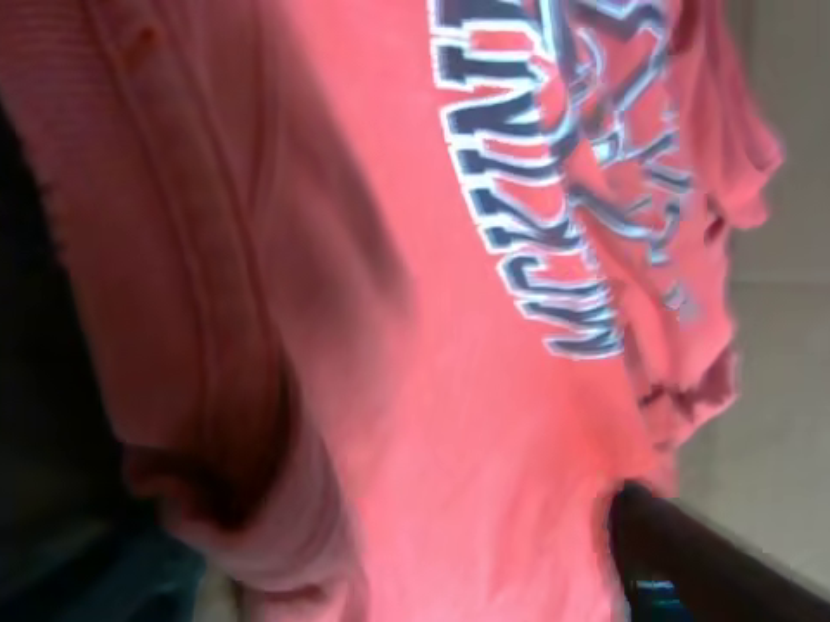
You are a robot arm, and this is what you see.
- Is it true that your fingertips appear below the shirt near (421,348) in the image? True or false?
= true
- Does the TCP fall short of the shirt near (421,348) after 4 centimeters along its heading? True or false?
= true
